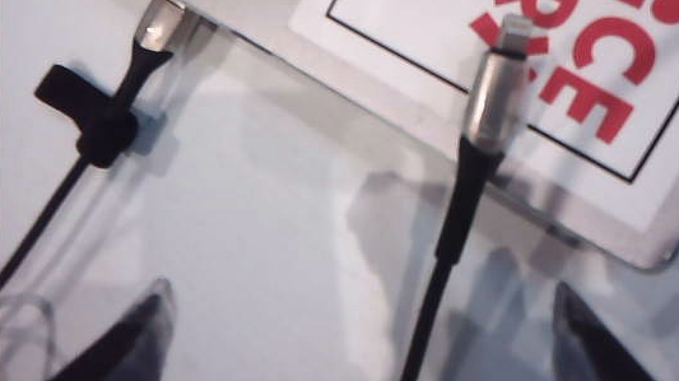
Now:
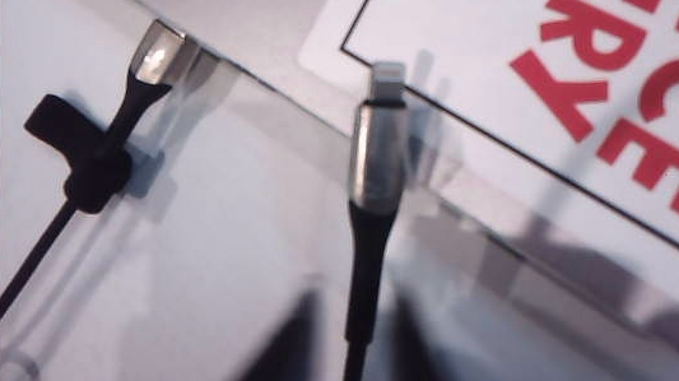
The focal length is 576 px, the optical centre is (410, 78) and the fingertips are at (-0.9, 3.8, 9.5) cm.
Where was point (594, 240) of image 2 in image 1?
[537, 165]
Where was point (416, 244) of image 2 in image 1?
[391, 180]
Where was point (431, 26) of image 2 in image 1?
out of view
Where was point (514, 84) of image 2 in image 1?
[473, 42]
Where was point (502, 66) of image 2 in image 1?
[463, 27]
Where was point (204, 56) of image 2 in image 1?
[202, 26]
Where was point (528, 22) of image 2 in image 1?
out of view
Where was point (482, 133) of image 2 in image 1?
[448, 83]
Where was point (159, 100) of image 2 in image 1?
[162, 66]
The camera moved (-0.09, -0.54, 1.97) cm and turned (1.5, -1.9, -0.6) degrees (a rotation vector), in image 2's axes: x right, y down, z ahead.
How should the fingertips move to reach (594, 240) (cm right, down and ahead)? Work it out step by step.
In image 1: (537, 165)
Lens distortion: small
With the camera's turn undone = (537, 165) rotated by (-1.5, 1.9, 0.6) degrees = (557, 183)
Parallax in y = 183 - 240 = -57 px
Pixels from centre = 183 - 78 = 105 px
Depth = (focal length * move down - pixels from centre * move ahead) / parallax = (576 * (-0.54) - 105 * 1.97) / (-57) = (-311.04 - 206.85) / (-57) = -517.89 / (-57) = 9.1 cm
Right of the camera = (x - centre x) * depth / focal length = (594 - 410) * 9.1 / 576 = 2.9 cm
Down from the camera = (y - centre y) * depth / focal length = (240 - 78) * 9.1 / 576 = 2.6 cm
From the fingertips = (right, down, depth) - fingertips = (2.9, 2.6, 9.1) - (-0.9, 3.8, 9.5) = (3.8, -1.2, -0.4) cm
Between the fingers? maybe
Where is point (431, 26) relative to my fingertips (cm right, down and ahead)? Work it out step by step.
In image 1: out of view, so can't triangulate
Depth by eye ~ 11.1 cm
Right of the camera = (x - centre x) * depth / focal length = (431 - 410) * 11.1 / 576 = 0.4 cm
Down from the camera = (y - centre y) * depth / focal length = (26 - 78) * 11.1 / 576 = -1.0 cm
From the fingertips = (right, down, depth) - fingertips = (0.4, -1.0, 11.1) - (-0.9, 3.8, 9.5) = (1.3, -4.8, 1.6) cm
Between the fingers? no
